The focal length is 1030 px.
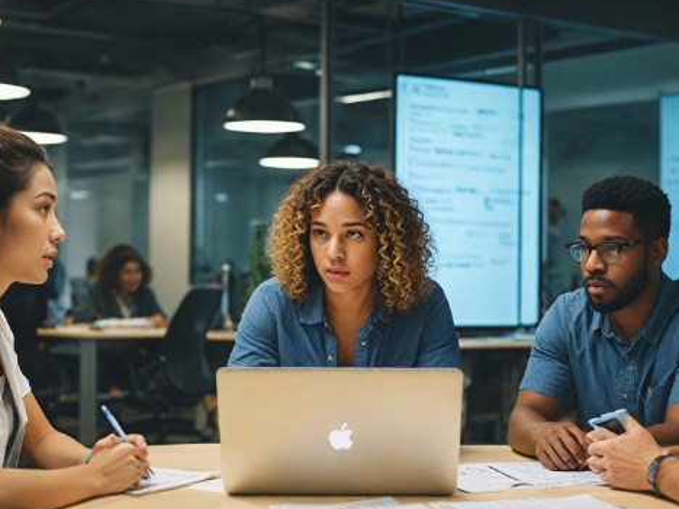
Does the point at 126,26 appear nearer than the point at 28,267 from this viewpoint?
No

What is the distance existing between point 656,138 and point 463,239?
530 centimetres

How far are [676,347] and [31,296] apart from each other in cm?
465

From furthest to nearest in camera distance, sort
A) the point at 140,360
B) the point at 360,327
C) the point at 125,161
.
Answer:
1. the point at 125,161
2. the point at 140,360
3. the point at 360,327

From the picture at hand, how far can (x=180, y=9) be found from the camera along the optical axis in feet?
33.6

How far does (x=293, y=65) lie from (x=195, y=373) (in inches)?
204

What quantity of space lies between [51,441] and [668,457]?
1.37 metres

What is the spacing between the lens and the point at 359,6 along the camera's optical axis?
30.5ft

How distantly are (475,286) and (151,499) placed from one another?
15.1ft

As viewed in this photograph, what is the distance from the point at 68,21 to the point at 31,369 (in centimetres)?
518

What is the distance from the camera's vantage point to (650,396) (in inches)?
107

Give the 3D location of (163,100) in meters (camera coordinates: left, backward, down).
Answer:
(2.15, -12.57, -1.87)

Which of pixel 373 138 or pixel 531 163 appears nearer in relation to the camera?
pixel 531 163

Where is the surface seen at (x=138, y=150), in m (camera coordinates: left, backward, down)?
(2.77, -14.24, -1.44)

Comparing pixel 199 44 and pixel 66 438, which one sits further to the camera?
pixel 199 44

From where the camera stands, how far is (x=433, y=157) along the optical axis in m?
6.21

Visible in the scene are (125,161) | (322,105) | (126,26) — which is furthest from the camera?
(125,161)

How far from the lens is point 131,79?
12881 millimetres

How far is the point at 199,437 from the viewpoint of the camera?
7.73m

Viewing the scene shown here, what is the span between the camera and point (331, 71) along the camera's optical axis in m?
6.49

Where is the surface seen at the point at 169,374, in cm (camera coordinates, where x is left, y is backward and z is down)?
(114, -690, 81)

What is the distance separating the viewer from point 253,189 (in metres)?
13.2

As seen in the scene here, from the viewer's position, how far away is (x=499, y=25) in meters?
9.46
